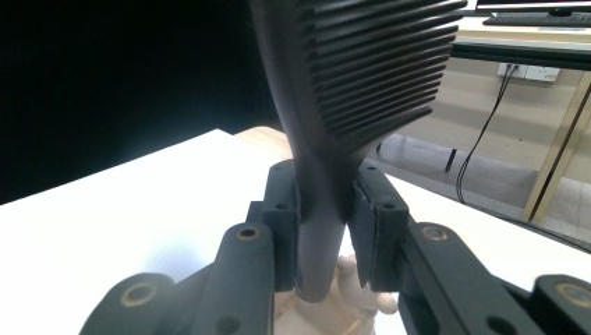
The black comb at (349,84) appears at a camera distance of 69 millimetres.
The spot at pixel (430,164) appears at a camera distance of 1763 millimetres.
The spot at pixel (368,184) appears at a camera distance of 87 millimetres.
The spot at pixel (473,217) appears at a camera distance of 360 millimetres.
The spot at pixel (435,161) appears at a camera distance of 1786 millimetres.
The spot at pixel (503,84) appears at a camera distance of 1131 millimetres.
